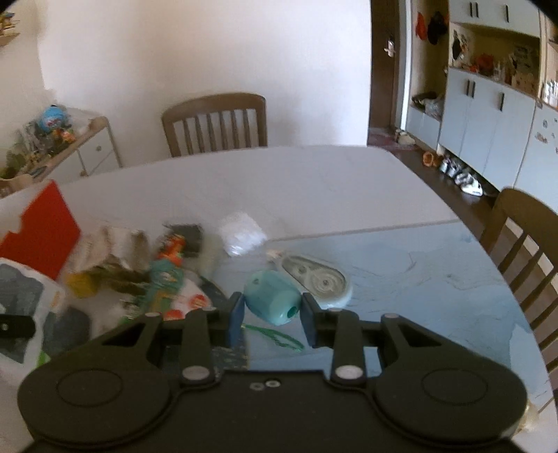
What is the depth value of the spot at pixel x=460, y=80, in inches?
Maybe 56.3 in.
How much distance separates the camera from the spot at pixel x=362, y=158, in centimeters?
Roughly 46.5 cm from the viewpoint.
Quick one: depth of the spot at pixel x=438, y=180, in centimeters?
Looks like 185.2 cm.
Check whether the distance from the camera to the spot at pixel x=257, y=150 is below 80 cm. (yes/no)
yes
